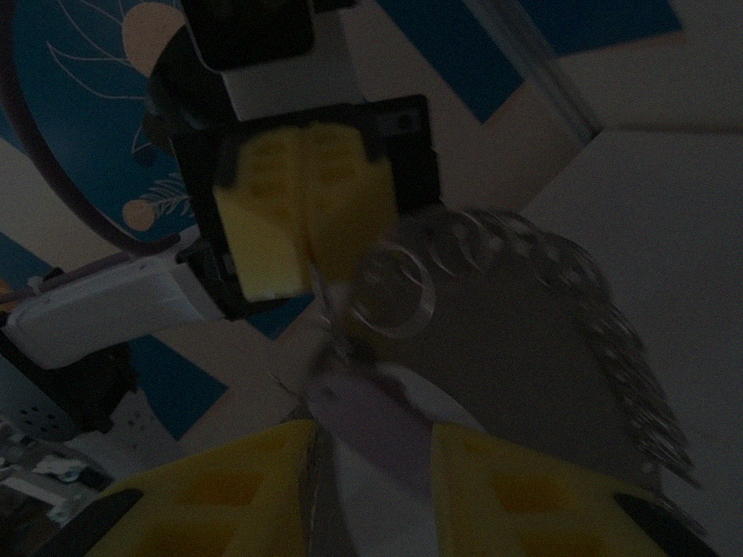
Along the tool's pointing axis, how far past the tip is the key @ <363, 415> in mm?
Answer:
15
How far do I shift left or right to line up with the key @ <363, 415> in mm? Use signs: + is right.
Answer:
-3
